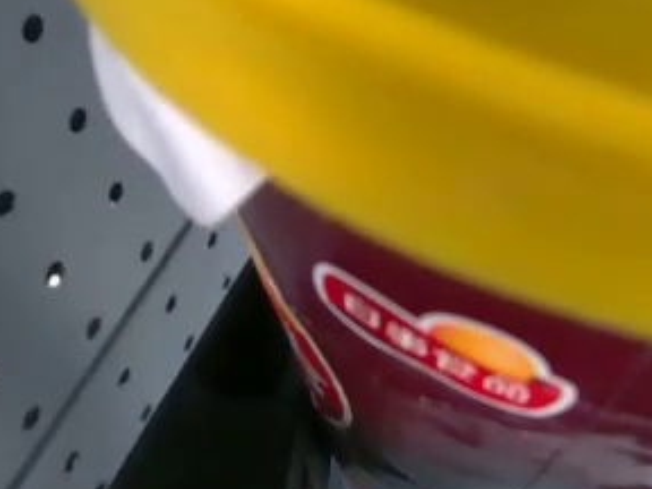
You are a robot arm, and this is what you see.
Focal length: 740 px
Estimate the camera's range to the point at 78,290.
About 18.2 cm
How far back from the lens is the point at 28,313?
About 16.8 cm
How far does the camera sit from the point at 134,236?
About 19.7 cm
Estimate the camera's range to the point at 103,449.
About 20.9 cm
